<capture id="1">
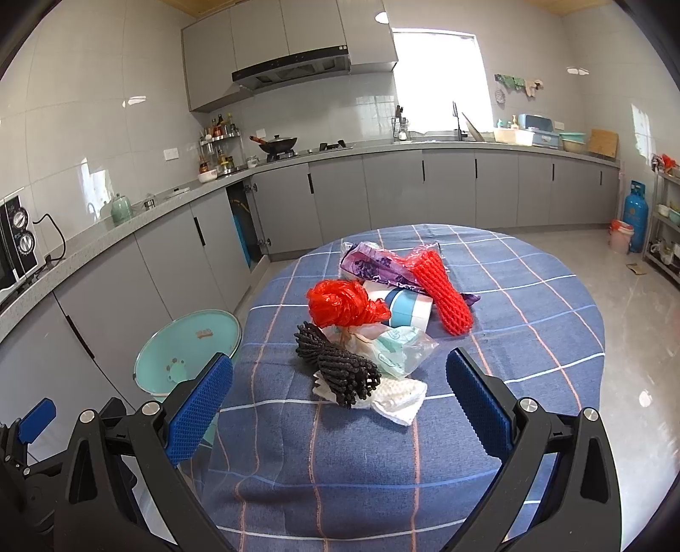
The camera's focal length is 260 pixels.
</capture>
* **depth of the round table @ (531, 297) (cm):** 32.7
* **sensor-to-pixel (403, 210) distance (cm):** 185.8
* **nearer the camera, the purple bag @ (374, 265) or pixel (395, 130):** purple bag @ (374, 265)
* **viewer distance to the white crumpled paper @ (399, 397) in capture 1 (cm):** 20.9
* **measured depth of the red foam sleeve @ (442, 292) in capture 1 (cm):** 29.3
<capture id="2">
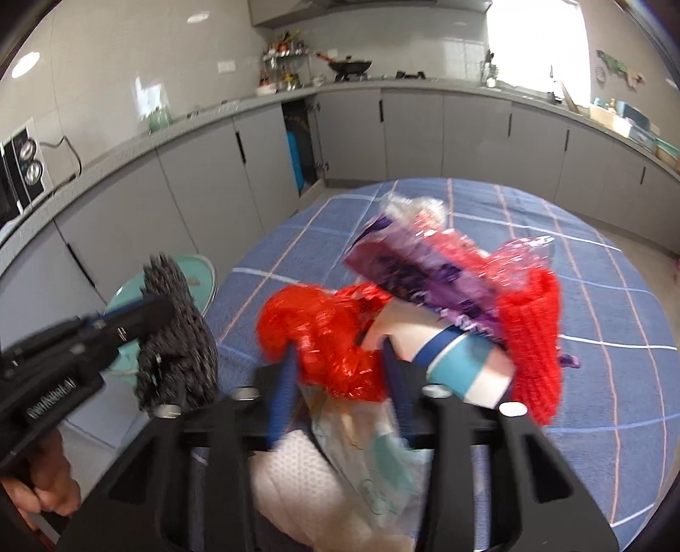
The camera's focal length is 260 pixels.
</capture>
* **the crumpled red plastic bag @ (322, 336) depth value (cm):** 11.6
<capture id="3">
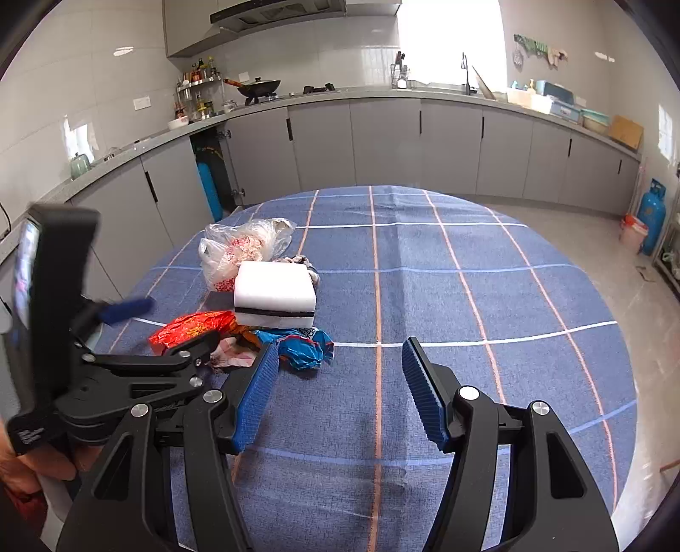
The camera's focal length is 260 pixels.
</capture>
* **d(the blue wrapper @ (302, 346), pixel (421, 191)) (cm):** 34.0
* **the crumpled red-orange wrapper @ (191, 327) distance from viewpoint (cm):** 17.8
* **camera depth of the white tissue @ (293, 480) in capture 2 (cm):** 11.3
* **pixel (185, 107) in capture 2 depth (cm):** 111.4
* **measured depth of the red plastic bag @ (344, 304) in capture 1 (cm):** 26.4
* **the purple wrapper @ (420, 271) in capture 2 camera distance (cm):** 12.5
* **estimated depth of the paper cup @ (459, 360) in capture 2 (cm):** 12.7
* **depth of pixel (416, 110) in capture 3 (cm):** 129.7
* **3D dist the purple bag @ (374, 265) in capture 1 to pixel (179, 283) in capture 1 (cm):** 97.2
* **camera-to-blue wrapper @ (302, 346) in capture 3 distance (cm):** 17.6
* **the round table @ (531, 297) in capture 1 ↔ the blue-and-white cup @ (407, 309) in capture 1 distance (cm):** 22.2
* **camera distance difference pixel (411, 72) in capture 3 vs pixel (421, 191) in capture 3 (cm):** 113.0
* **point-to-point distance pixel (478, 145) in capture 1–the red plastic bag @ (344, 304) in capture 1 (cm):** 193.8
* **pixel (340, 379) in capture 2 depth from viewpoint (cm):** 10.9
